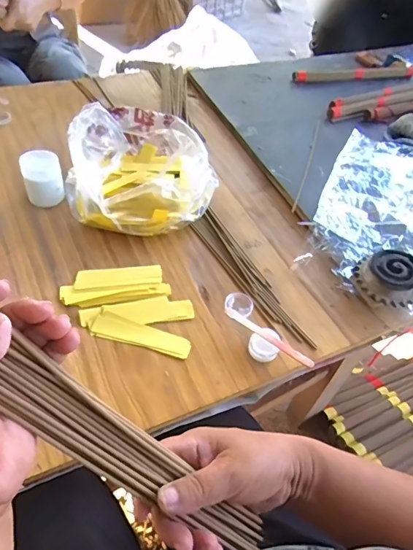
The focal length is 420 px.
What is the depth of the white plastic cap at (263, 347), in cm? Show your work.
Opposite edges: (263, 327), (263, 363)
Physical size ≈ 4.3 cm
Apparent size = 363 - 327 = 36 px
Distance = focal length × physical size / apparent size = 420 × 4.3 / 36 = 50.2 cm
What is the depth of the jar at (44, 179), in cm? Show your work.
Opposite edges: (36, 149), (49, 208)
Physical size ≈ 9.0 cm
Apparent size = √((49 - 36)² + (208 - 149)²) = 60 px
Distance = focal length × physical size / apparent size = 420 × 9.0 / 60 = 63.0 cm
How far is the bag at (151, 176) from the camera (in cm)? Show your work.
Opposite edges: (65, 180), (219, 180)
Physical size ≈ 24.3 cm
Apparent size = 219 - 65 = 154 px
Distance = focal length × physical size / apparent size = 420 × 24.3 / 154 = 66.3 cm
